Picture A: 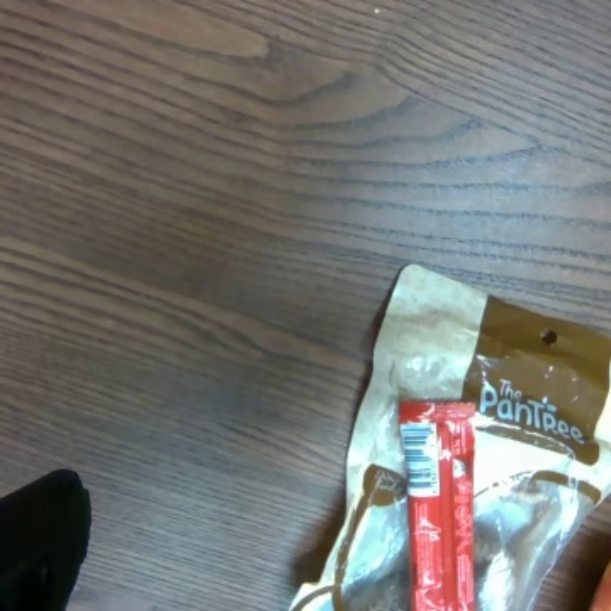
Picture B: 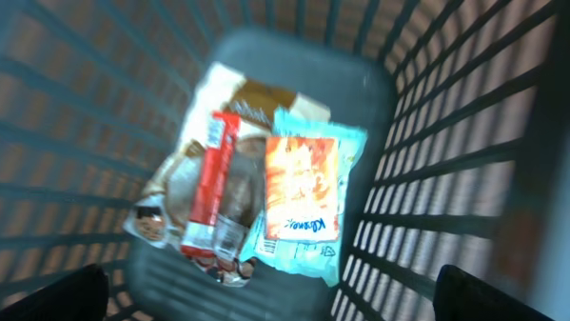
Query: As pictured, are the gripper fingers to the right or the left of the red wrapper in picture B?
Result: right
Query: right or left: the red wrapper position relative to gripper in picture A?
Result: right
